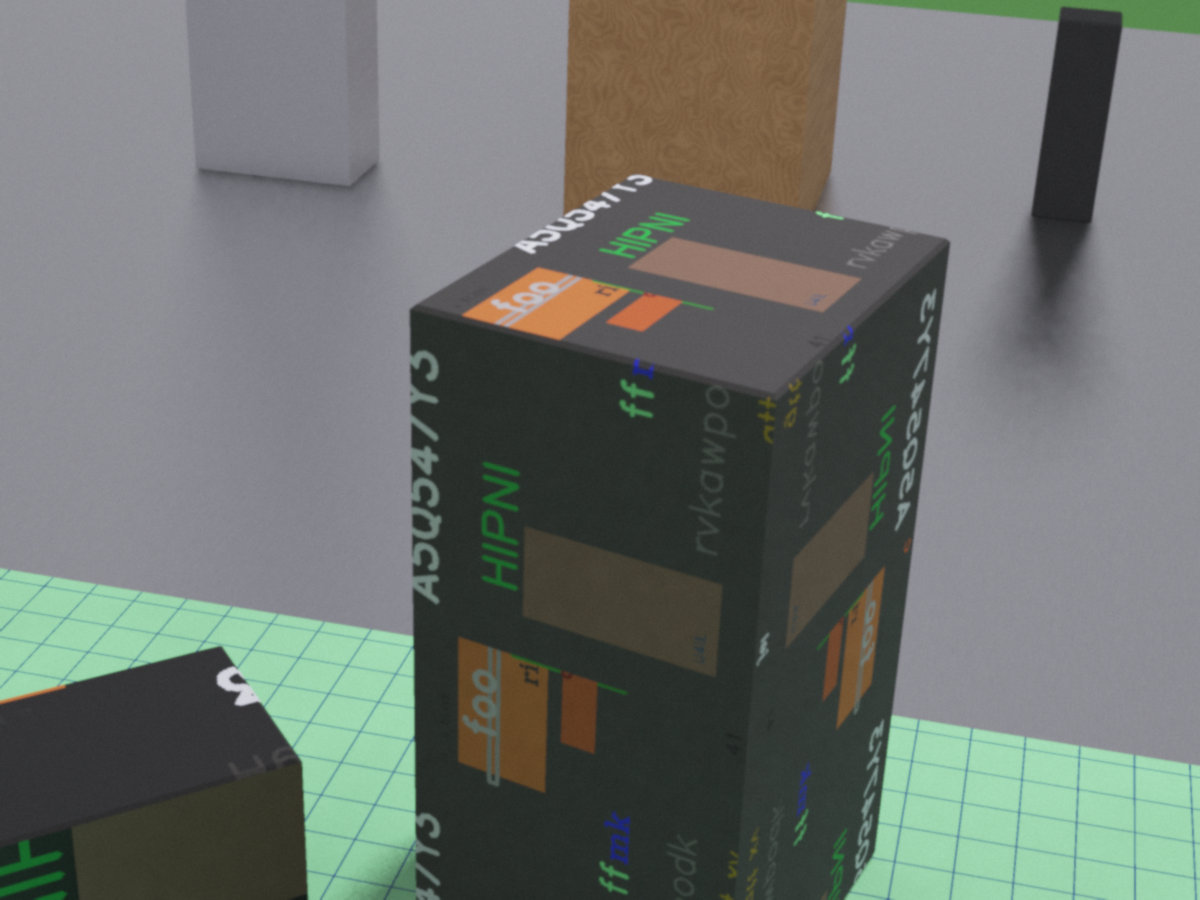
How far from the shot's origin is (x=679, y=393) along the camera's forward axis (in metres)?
0.29

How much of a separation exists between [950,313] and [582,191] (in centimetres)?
64.0

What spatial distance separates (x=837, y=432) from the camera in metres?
0.32

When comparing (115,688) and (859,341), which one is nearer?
(859,341)

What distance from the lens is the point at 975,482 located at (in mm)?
2462

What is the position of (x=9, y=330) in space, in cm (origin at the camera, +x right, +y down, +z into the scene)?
(-84.7, -17.1, 278.0)

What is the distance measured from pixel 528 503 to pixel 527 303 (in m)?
0.03

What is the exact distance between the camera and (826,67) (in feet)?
10.56

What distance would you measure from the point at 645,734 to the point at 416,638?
0.150 ft

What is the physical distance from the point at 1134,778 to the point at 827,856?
99 millimetres

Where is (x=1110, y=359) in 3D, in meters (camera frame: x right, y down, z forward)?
(0.743, -0.132, 2.823)

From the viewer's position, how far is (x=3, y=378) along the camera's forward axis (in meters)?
2.64

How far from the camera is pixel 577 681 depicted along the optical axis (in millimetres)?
327

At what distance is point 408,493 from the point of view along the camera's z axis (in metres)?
2.38

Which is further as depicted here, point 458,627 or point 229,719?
point 229,719

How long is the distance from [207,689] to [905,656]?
1.77 metres

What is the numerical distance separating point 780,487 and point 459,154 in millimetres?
3314

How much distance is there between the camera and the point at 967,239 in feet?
10.66

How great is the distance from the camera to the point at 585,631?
1.056ft

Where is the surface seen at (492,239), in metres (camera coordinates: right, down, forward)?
(-0.176, -0.344, 3.172)

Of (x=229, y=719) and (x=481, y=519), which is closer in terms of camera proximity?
(x=481, y=519)
